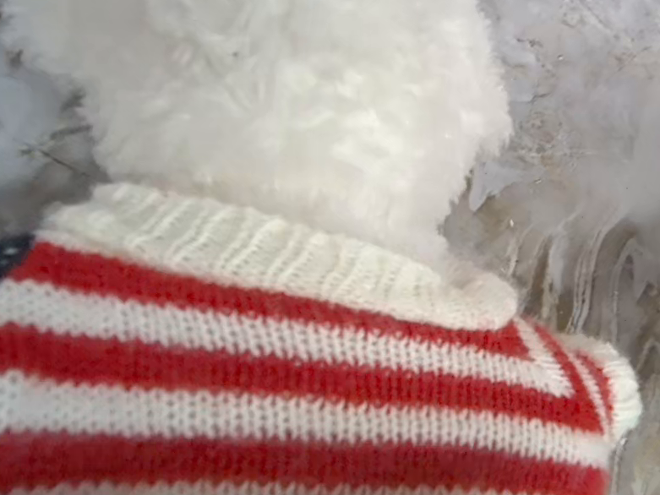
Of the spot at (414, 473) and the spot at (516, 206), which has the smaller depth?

The spot at (414, 473).

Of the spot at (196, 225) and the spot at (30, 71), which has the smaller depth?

The spot at (196, 225).

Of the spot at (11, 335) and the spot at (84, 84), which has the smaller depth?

The spot at (11, 335).

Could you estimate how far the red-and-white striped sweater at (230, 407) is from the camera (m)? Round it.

0.12 metres.

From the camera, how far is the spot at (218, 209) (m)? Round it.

0.13 metres.

